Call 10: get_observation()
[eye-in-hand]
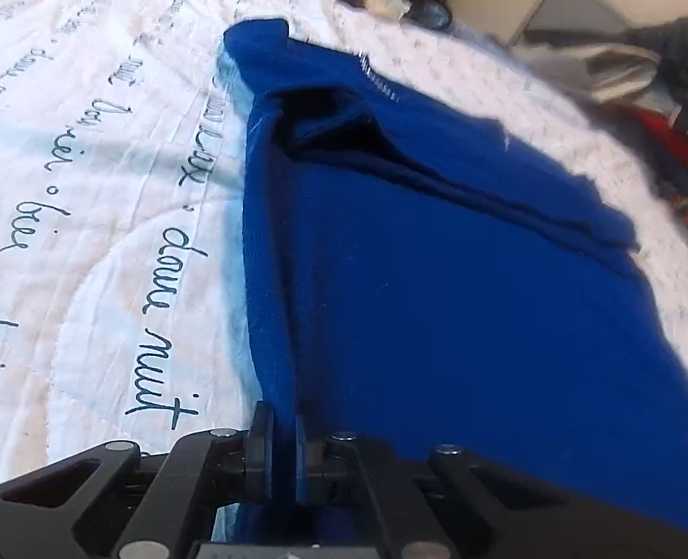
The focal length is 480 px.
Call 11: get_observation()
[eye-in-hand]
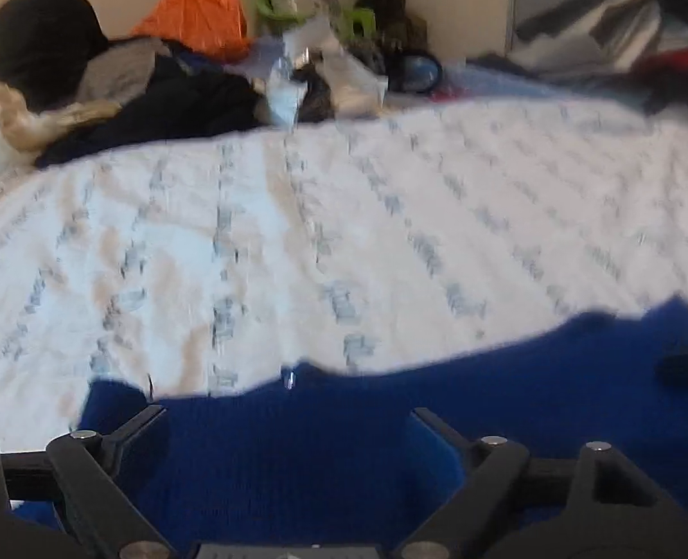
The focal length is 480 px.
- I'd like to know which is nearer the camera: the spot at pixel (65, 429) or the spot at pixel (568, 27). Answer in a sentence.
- The spot at pixel (65, 429) is closest.
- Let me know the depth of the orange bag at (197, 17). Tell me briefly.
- Depth: 45.7 inches.
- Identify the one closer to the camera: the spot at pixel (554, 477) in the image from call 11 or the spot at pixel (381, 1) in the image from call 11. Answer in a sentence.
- The spot at pixel (554, 477) in the image from call 11 is closer to the camera.
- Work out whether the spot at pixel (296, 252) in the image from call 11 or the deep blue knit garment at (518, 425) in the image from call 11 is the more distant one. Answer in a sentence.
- My answer is the spot at pixel (296, 252) in the image from call 11.
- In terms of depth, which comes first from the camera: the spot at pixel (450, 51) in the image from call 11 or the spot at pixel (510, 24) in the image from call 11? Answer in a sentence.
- That would be the spot at pixel (510, 24) in the image from call 11.
